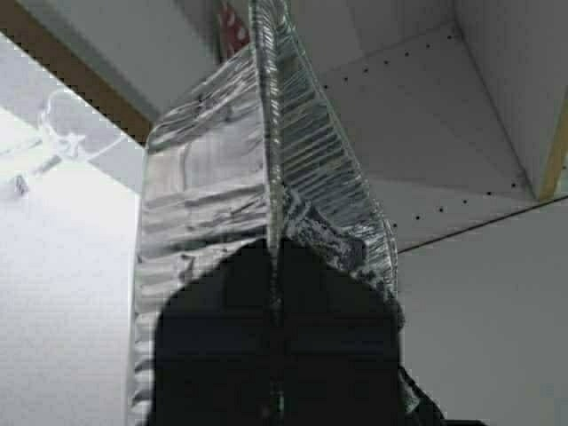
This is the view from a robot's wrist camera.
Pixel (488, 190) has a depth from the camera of 72.4cm.
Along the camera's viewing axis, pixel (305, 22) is 78.6cm out.
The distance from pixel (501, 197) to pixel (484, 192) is 2.2cm.
